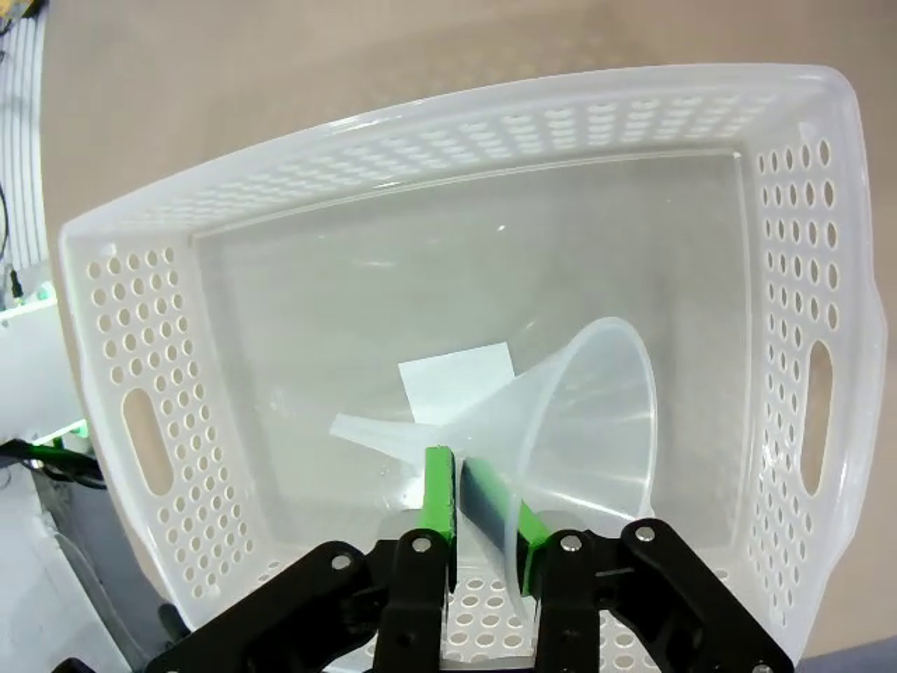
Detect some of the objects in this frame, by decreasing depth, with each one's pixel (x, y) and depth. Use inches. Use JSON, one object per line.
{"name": "white plastic basket", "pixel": [224, 311], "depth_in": 9.7}
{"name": "white paper square", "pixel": [437, 389], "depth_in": 9.0}

